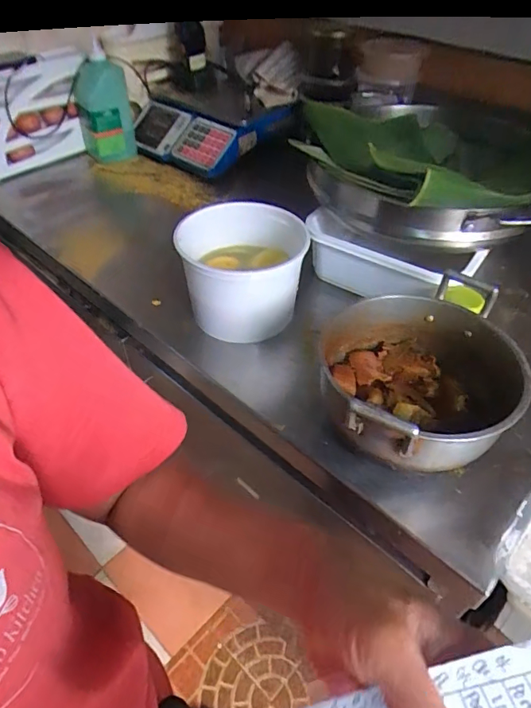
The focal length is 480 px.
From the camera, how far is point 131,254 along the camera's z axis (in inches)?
33.10

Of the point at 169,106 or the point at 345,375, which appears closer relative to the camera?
the point at 345,375

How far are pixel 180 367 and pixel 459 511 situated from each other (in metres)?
0.351

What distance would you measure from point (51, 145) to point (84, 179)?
0.080 meters

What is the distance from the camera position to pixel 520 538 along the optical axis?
423 mm

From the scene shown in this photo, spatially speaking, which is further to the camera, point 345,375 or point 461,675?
point 345,375

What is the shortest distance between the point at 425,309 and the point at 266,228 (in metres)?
0.233

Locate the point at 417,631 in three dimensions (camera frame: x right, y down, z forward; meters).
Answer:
(0.059, 0.108, 0.186)

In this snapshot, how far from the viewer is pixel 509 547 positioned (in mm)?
419

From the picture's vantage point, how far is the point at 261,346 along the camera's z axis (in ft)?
2.004

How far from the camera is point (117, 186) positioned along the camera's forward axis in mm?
917

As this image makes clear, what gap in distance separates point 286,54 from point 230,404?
728mm

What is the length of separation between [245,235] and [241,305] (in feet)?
0.439

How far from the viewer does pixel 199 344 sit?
0.620 meters

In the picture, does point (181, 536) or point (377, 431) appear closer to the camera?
point (181, 536)

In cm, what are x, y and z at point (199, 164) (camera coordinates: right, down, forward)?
(-12.6, -35.9, 90.3)

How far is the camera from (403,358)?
21.55 inches

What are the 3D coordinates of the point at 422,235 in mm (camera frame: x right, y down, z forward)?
(192, -145, 584)

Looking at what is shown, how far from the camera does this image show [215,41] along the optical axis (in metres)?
1.038

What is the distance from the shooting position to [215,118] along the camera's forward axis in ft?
2.895

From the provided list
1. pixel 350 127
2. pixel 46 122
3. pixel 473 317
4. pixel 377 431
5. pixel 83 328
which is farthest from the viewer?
pixel 46 122

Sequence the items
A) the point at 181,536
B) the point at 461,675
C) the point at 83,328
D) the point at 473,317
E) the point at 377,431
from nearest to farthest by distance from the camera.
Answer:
the point at 461,675, the point at 83,328, the point at 181,536, the point at 377,431, the point at 473,317

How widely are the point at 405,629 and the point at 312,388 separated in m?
0.349
